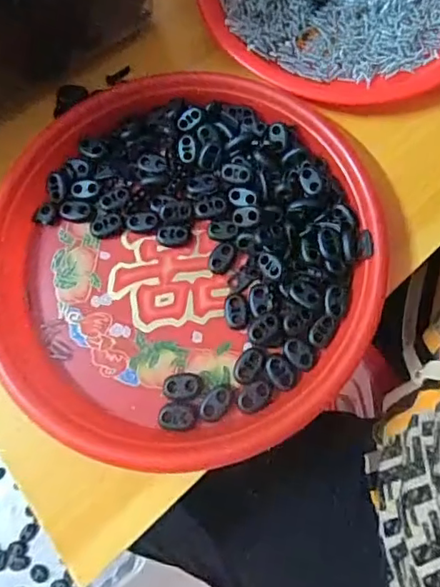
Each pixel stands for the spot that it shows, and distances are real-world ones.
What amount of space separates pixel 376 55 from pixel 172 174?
18.0cm

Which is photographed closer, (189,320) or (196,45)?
(189,320)

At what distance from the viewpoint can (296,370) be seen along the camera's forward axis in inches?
12.86

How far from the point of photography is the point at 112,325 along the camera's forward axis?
34.3cm

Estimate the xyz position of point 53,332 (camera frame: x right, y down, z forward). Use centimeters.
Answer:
(-9.8, 1.9, 34.5)

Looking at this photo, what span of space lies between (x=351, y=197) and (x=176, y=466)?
0.182 metres

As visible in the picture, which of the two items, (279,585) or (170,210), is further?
(279,585)

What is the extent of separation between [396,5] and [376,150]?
0.124m

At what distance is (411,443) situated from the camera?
1.124ft

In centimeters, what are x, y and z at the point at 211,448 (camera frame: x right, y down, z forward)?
(-0.2, 7.7, 30.5)

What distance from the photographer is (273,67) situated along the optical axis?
0.359 metres

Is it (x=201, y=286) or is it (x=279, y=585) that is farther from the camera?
(x=279, y=585)

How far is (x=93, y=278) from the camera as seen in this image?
0.349 metres

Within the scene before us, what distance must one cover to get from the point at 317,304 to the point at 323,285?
0.040 feet

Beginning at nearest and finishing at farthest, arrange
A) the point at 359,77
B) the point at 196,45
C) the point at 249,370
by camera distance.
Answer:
the point at 249,370
the point at 359,77
the point at 196,45

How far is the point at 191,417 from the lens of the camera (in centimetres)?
32.6

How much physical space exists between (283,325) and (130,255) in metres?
0.108

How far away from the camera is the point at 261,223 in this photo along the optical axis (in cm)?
33.4

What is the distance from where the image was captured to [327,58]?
364mm

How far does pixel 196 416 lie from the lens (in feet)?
1.068

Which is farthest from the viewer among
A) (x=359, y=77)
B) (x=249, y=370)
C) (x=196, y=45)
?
(x=196, y=45)

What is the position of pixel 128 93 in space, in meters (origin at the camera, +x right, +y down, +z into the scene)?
(-0.063, -0.138, 0.350)

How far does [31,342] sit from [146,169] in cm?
12.4
